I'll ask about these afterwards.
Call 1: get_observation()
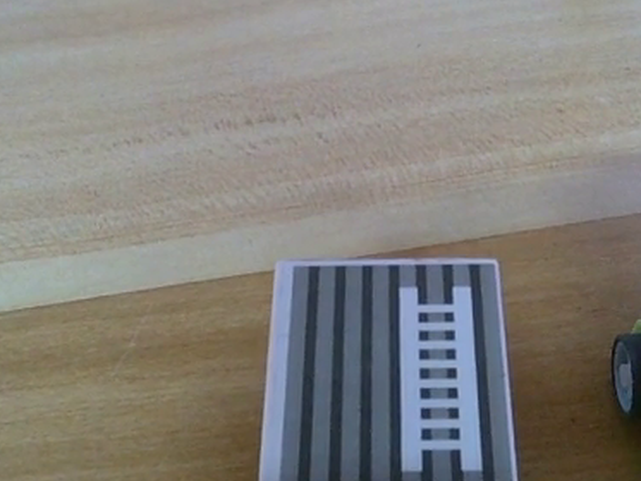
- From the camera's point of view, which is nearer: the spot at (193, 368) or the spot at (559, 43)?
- the spot at (193, 368)
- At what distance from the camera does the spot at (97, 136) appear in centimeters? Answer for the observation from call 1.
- approx. 13.9 cm
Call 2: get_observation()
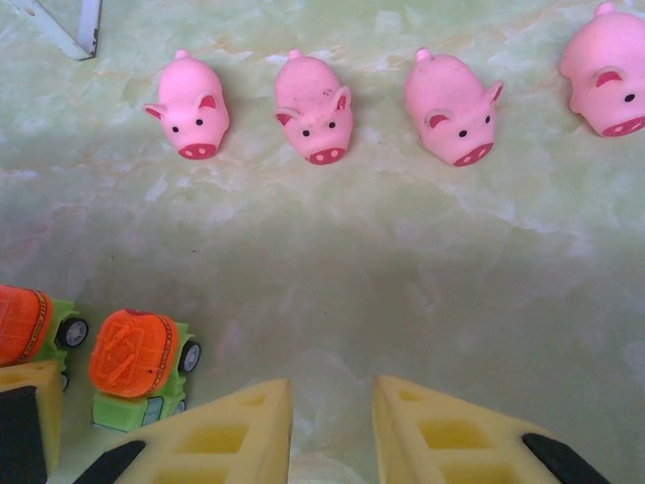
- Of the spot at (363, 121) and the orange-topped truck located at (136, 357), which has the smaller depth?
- the orange-topped truck located at (136, 357)
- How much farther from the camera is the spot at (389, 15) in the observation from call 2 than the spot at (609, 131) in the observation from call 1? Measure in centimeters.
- 7.4 cm
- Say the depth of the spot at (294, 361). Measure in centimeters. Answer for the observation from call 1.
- approx. 7.7 cm
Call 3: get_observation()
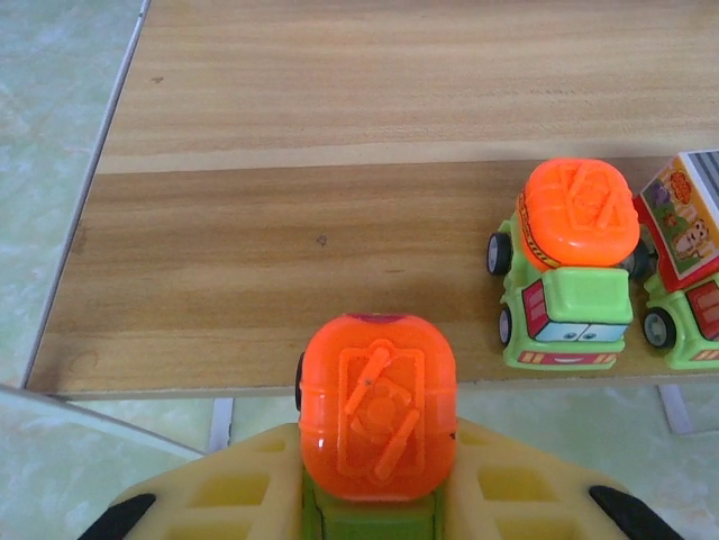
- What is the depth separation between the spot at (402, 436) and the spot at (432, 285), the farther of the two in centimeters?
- approx. 7.3 cm
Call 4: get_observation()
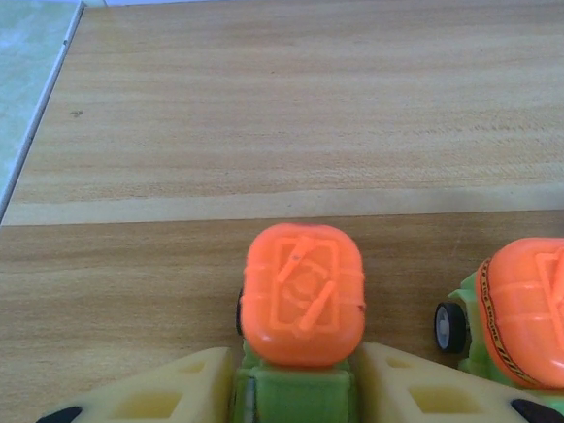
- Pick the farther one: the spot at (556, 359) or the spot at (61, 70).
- the spot at (61, 70)
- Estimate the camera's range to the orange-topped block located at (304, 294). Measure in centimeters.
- approx. 7.3 cm
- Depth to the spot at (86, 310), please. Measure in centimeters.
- approx. 11.1 cm
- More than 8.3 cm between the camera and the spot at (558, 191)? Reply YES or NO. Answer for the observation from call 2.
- YES
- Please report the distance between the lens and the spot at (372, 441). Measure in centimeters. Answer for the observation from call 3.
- approx. 6.2 cm
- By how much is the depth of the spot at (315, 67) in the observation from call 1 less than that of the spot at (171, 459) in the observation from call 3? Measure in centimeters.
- 12.0 cm
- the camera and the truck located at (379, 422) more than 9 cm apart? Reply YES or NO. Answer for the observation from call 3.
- NO
